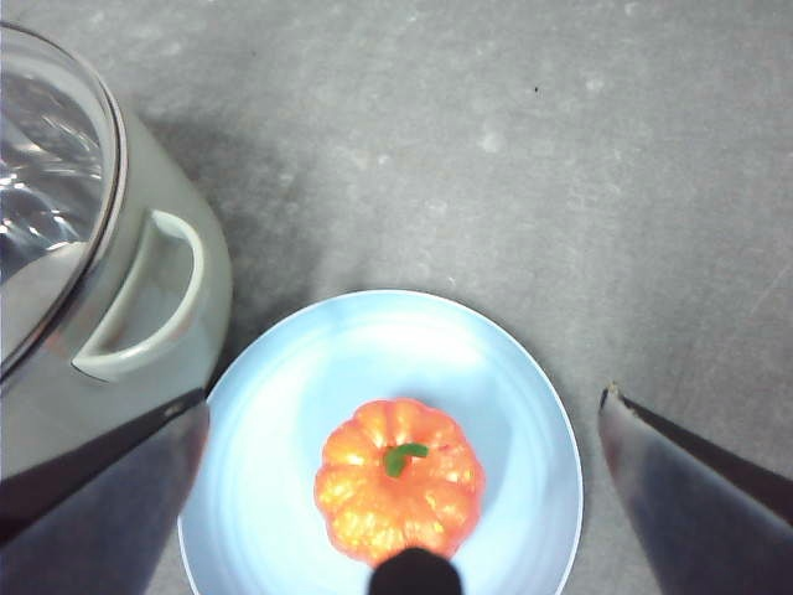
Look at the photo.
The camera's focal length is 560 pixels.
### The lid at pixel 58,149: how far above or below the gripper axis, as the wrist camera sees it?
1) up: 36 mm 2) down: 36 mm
1

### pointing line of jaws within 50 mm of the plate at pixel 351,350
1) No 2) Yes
1

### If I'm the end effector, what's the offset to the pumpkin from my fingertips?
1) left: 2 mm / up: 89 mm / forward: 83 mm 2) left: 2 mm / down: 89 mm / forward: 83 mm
2

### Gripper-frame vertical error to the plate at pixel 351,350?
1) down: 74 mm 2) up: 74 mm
1

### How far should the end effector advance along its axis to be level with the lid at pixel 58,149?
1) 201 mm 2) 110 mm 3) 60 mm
1

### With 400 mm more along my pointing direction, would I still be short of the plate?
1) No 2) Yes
1

